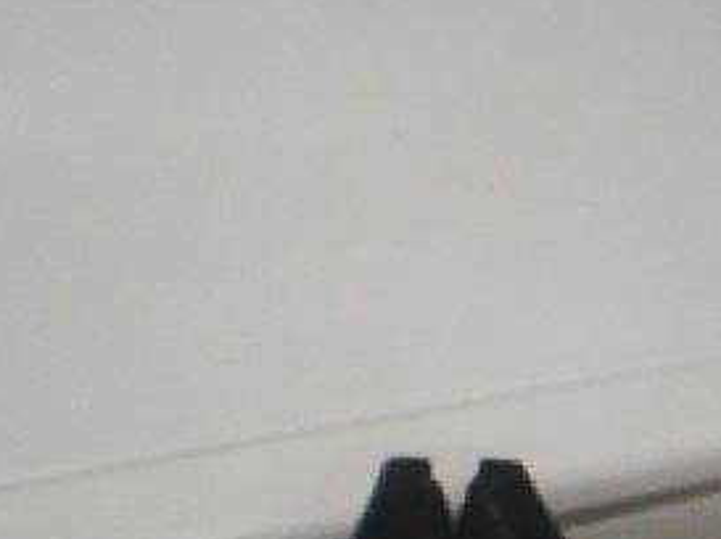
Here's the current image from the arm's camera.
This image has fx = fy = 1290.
**Question:** Depth-wise, point (693, 239) or point (614, 413): which comes first?
Options: point (614, 413) | point (693, 239)
**Answer:** point (614, 413)

**Question:** Depth-wise, point (199, 373) or point (521, 210): which comes first?
Options: point (199, 373) | point (521, 210)
**Answer:** point (199, 373)

**Question:** depth of point (101, 191)
Options: 65.8 cm | 9.0 cm | 17.4 cm | 33.9 cm
**Answer:** 17.4 cm

**Question:** Distance of point (199, 373) relative to point (693, 239)?
Options: 1.8 cm | 3.6 cm | 7.3 cm | 0.9 cm
**Answer:** 7.3 cm

**Question:** I'm wondering how far point (384, 318) is from point (521, 210).
Options: 3.5 cm | 6.6 cm
**Answer:** 3.5 cm

**Question:** Tell me the distance between the camera and point (384, 318).
Options: 15.4 cm | 4.9 cm | 8.7 cm
**Answer:** 15.4 cm

